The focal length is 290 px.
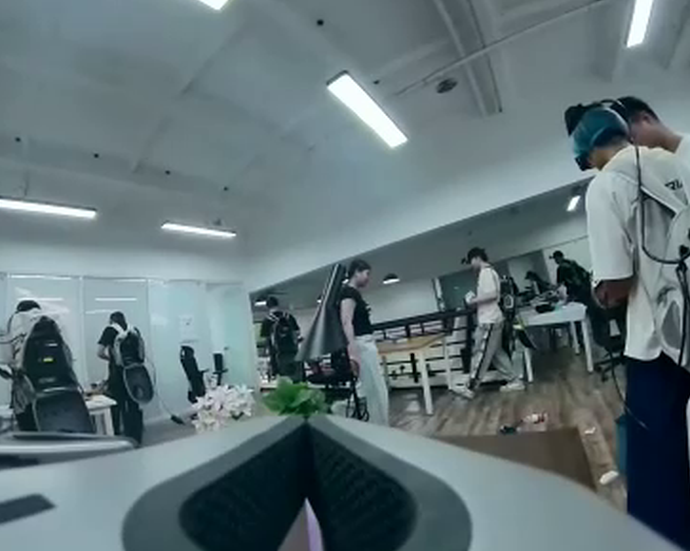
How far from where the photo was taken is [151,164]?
11.124 feet

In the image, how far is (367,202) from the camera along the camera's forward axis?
4.243m

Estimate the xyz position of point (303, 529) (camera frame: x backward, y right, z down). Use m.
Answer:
(-0.376, -0.060, 0.419)

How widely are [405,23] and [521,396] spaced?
3684 millimetres

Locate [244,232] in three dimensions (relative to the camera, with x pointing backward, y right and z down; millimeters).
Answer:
(-5612, -2052, -888)

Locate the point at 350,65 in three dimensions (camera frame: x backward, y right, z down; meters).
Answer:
(-2.594, 0.096, -2.160)

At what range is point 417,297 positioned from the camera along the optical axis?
507.8cm

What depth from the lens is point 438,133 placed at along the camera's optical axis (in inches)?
144.41

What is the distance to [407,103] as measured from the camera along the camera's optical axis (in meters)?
3.143

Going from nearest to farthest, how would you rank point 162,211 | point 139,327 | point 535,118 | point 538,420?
point 538,420, point 535,118, point 139,327, point 162,211

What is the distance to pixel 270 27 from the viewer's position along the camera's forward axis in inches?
79.68

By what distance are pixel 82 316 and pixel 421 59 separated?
544.7 centimetres

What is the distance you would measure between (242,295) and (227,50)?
4306mm

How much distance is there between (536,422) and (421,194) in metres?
2.993

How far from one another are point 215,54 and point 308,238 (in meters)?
3.072

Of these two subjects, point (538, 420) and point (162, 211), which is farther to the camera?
point (162, 211)

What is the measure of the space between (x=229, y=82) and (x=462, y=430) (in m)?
3.935

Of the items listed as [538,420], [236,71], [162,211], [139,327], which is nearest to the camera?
[538,420]

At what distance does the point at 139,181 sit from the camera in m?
3.481

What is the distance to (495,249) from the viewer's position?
178.58 inches

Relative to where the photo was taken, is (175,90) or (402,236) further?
(402,236)

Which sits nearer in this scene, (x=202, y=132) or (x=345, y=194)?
(x=202, y=132)

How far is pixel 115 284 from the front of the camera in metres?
3.702
